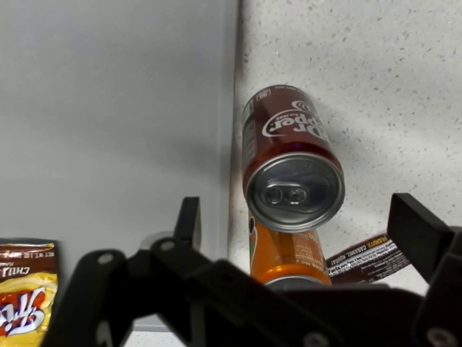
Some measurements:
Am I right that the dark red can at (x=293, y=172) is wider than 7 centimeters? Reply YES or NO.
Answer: NO
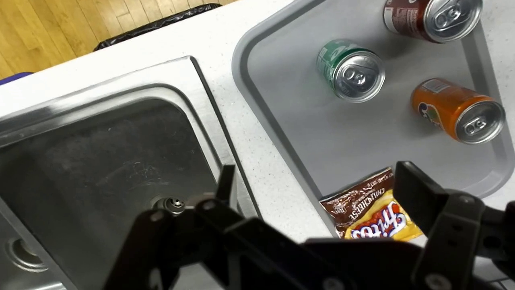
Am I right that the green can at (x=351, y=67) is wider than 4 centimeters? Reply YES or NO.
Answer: YES
